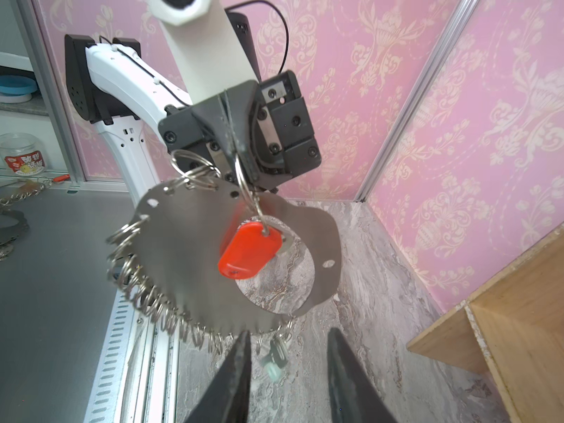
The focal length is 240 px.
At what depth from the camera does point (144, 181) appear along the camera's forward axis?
0.450m

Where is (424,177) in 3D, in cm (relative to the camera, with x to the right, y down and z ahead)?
(48.5, -10.8, 79.2)

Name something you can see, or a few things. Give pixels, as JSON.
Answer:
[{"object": "split ring", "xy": [240, 181]}, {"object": "keyring", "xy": [183, 256]}]

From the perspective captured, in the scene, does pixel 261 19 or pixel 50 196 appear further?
pixel 50 196

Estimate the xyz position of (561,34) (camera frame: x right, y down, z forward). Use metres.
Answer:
(0.599, -0.356, 0.481)

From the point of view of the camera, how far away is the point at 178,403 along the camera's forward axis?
423 mm

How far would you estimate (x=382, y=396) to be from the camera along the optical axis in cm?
50.6

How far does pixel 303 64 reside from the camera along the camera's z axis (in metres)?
0.671

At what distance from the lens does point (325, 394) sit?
0.484 metres

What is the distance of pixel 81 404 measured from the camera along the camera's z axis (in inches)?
15.57

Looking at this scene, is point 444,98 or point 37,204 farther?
point 444,98

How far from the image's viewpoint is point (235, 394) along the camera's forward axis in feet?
0.223

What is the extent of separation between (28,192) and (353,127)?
96.9 cm

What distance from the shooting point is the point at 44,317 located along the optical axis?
463 mm

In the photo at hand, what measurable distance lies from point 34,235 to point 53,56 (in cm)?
38.3

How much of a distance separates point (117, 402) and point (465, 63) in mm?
1097

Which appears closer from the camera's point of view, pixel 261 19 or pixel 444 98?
pixel 261 19

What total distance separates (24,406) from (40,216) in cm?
40.5
